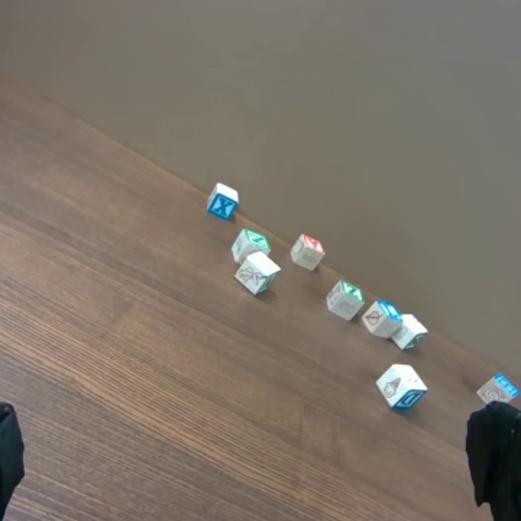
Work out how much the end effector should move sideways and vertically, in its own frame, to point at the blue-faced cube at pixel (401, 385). 14.1 cm right, 23.0 cm down
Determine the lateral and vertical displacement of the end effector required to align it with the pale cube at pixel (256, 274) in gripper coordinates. 0.3 cm right, 14.9 cm down
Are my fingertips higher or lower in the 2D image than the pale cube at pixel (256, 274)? lower
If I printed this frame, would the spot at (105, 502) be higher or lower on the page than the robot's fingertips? lower
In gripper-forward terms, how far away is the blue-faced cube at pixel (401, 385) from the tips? 27.8 cm
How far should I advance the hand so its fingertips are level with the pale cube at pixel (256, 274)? 35.1 cm
